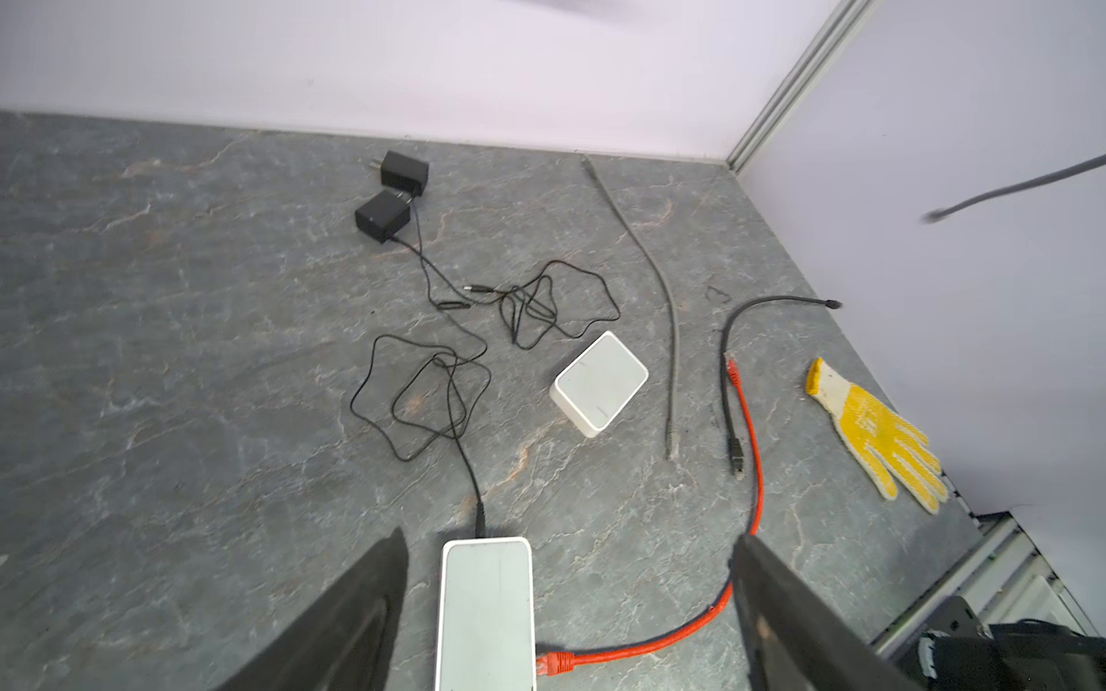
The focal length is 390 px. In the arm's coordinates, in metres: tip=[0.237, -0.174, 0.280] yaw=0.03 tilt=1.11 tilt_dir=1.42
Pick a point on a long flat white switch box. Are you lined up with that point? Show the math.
Long flat white switch box: at (485, 611)
Where the gripper would land if lowered vertically: (445, 611)
Gap right in the picture ≈ 0.029 m
Gap up in the picture ≈ 0.000 m
Picture right, in the arm's axes = (cos(yaw), sin(yaw)) = (cos(0.03), sin(0.03)) = (1.000, 0.030)
Picture up, in the arm's axes = (-sin(yaw), cos(yaw)) = (-0.030, 1.000)
Move = gap right × picture right + gap up × picture up = 0.029 × (1.000, 0.030) + 0.000 × (-0.030, 1.000) = (0.029, 0.001) m
Target = tip + move = (0.237, -0.174) + (0.029, 0.001) = (0.266, -0.173) m
Distance to move = √(0.029² + 0.001²) = 0.029 m
Lined up (within 0.02 m)? 0.029 ≥ 0.02, so no
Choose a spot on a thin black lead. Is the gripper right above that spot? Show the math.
Thin black lead: at (461, 455)
Where the gripper would land if lowered vertically: (445, 611)
Gap right in the picture ≈ -0.001 m
Gap up in the picture ≈ 0.113 m
Picture right, in the arm's axes = (cos(yaw), sin(yaw)) = (cos(0.03), sin(0.03)) = (1.000, 0.030)
Picture up, in the arm's axes = (-sin(yaw), cos(yaw)) = (-0.030, 1.000)
Move = gap right × picture right + gap up × picture up = -0.001 × (1.000, 0.030) + 0.113 × (-0.030, 1.000) = (-0.004, 0.113) m
Target = tip + move = (0.237, -0.174) + (-0.004, 0.113) = (0.233, -0.061) m
Distance to move = √((-0.004)² + 0.113²) = 0.113 m
Lined up (within 0.02 m)? 0.113 ≥ 0.02, so no
